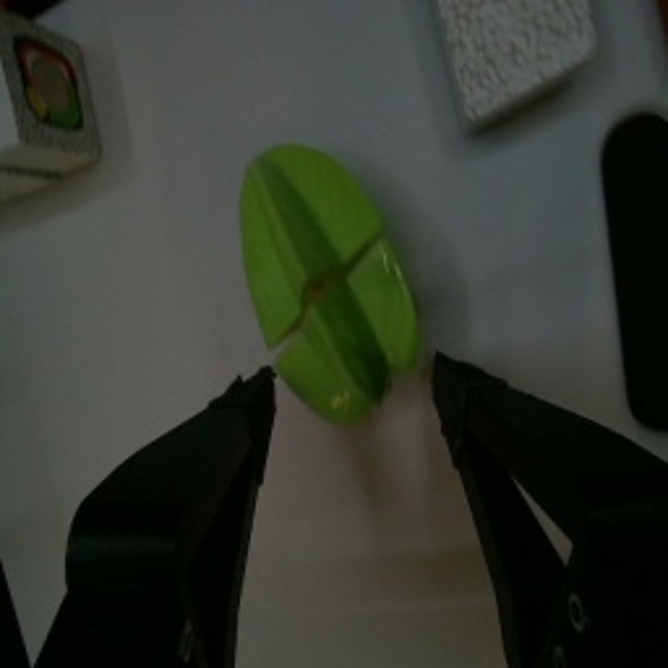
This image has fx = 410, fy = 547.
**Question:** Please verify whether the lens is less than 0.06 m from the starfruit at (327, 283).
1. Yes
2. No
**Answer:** 2

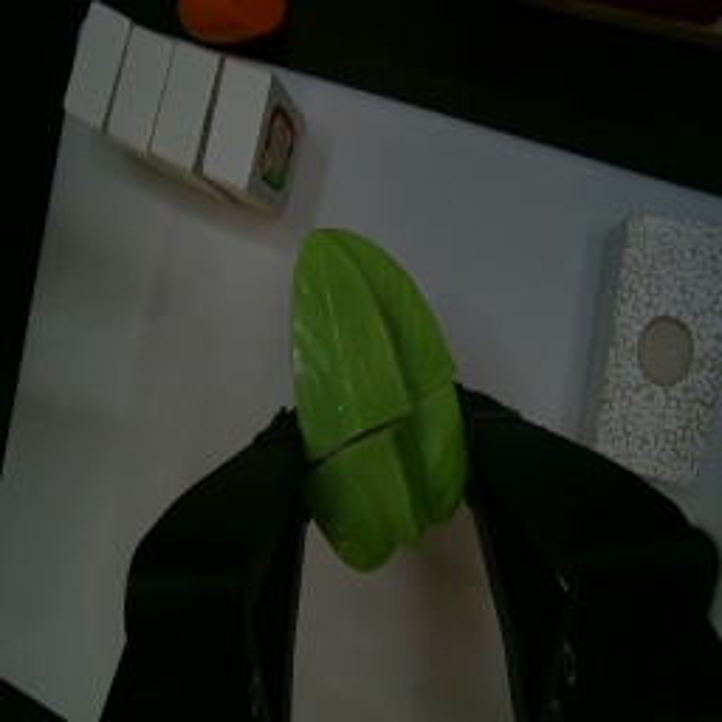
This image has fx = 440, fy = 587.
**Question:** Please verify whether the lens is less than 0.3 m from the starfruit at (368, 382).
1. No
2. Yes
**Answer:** 2

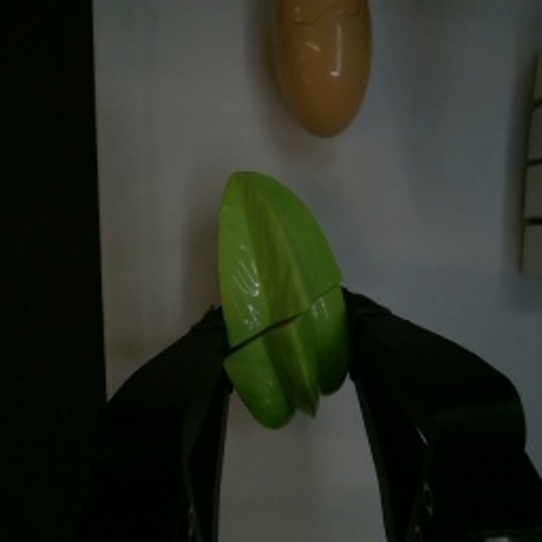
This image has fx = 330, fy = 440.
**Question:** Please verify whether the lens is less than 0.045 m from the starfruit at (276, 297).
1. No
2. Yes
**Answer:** 1

